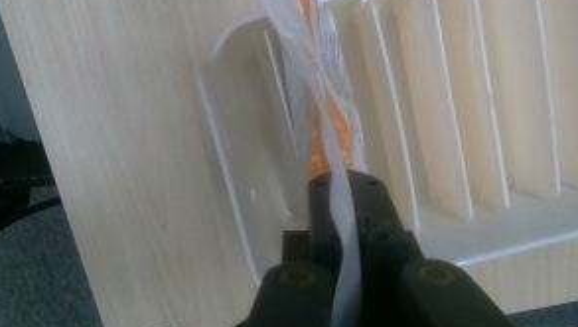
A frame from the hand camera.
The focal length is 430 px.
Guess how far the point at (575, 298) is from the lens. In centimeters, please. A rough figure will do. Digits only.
32
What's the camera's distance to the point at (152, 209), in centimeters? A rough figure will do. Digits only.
30
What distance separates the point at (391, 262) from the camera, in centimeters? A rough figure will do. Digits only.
8
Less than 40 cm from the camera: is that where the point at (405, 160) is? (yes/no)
Yes
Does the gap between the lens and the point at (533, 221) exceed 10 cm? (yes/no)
Yes
